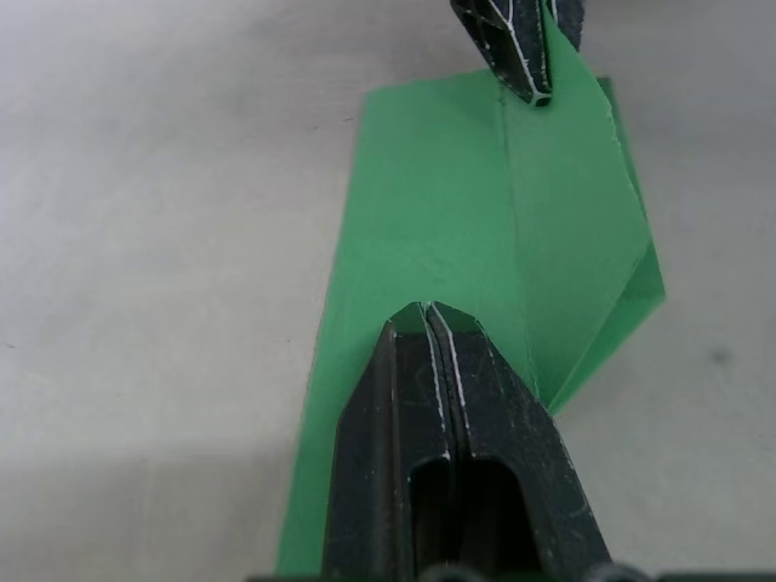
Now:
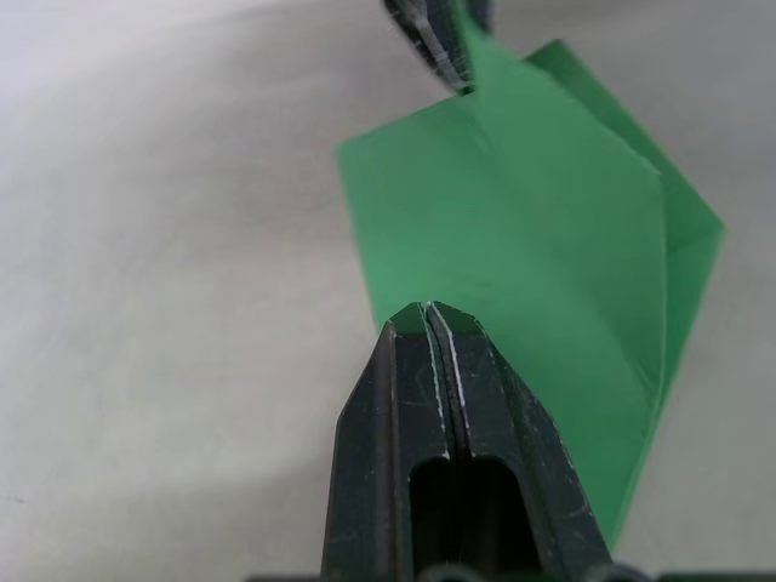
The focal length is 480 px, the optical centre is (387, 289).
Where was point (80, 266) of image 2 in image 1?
[74, 151]
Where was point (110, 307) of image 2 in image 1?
[107, 191]
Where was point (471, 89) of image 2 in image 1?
moved
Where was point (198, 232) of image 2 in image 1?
[200, 135]
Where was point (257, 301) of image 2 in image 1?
[259, 201]
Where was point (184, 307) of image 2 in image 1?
[185, 199]
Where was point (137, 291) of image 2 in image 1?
[136, 180]
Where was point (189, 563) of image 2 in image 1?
[185, 412]
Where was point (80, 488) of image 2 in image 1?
[76, 345]
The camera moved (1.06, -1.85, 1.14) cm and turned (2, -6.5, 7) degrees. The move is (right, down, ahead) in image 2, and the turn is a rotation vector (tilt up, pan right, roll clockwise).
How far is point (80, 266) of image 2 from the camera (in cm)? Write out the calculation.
In image 1: (74, 151)
Lens distortion: small
With the camera's turn undone = (74, 151) rotated by (-2, 6.5, -7) degrees = (136, 210)
Shift in x = 136 − 80 = 56 px
Pixels from centre = 136 − 387 = -251 px
Depth = (focal length × move right − pixels from centre × move ahead) ÷ shift = (480 × 1.06 − (-251) × 1.14) ÷ 56 = (508.8 − (-286.14)) ÷ 56 = 794.94 ÷ 56 = 14.2 cm
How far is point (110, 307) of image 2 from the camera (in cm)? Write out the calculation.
In image 1: (107, 191)
Lens distortion: small
With the camera's turn undone = (107, 191) rotated by (-2, 6.5, -7) degrees = (169, 243)
Shift in y = 243 − 307 = -64 px
Pixels from centre = 243 − 289 = -46 px
Depth = (focal length × move down − pixels from centre × move ahead) ÷ shift = (480 × (-1.85) − (-46) × 1.14) ÷ (-64) = (-888 − (-52.44)) ÷ (-64) = -835.56 ÷ (-64) = 13.1 cm
